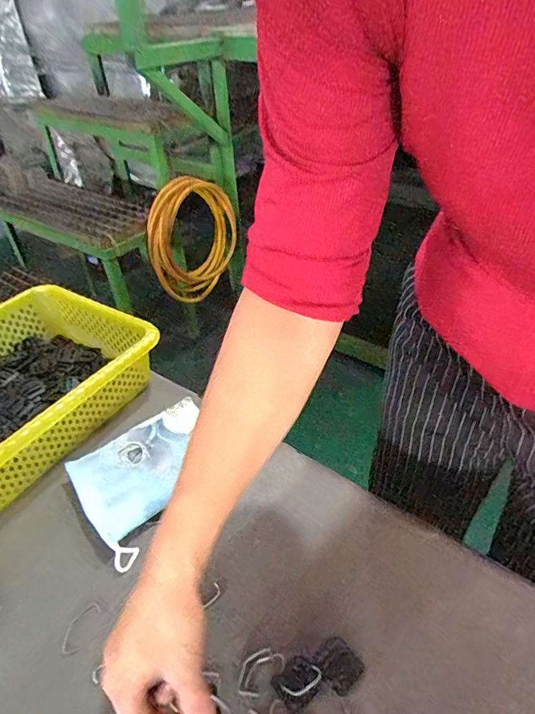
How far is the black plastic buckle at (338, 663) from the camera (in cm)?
34.7
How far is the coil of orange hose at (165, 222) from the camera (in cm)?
141.8
